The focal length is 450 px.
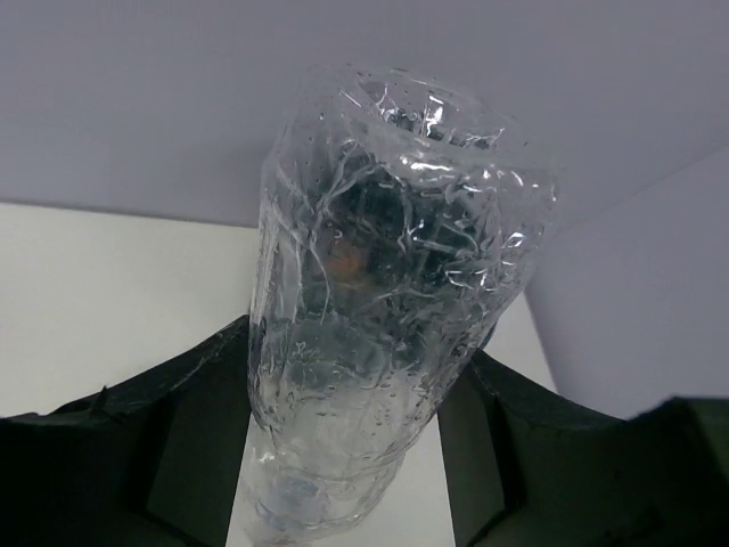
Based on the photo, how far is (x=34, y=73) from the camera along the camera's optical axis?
34.8cm

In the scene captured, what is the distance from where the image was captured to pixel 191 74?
1.243 feet

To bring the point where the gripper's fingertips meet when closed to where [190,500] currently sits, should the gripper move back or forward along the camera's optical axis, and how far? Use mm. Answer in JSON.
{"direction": "back", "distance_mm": 63}

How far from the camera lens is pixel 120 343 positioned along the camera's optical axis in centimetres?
48.3

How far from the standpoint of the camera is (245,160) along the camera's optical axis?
49.7 cm

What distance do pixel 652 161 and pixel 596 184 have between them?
0.084 metres

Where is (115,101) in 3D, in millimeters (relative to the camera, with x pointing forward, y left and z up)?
(388, 218, 154)

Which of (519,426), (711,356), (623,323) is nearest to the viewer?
(519,426)

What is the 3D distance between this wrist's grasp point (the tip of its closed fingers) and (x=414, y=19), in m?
0.327

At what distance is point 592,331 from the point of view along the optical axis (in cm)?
83.7

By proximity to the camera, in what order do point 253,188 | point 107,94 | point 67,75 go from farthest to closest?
point 253,188 > point 107,94 > point 67,75

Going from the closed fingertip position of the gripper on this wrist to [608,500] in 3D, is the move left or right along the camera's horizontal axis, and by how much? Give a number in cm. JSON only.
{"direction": "right", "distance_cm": 3.2}

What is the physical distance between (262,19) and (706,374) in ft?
2.583

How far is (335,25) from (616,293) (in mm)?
692

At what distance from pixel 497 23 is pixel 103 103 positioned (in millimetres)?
353

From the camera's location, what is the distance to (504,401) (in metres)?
0.081

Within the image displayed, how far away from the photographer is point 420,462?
0.633 m

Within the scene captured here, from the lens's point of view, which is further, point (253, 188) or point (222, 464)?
point (253, 188)

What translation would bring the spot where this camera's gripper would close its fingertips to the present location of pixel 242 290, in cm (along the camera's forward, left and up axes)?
(43.7, 15.4, 0.1)

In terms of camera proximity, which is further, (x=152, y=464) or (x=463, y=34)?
(x=463, y=34)

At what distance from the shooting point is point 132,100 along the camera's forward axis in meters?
0.391

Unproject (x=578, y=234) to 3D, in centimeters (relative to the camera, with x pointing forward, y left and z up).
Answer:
(86.4, -41.5, 8.4)

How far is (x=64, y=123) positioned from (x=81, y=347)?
0.222 m

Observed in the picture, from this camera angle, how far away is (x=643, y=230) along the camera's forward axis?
770mm

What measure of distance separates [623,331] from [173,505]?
0.871 m

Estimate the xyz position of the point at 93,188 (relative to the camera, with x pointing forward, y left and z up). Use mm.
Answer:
(487, 297, 98)

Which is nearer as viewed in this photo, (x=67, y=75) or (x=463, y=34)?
(x=67, y=75)
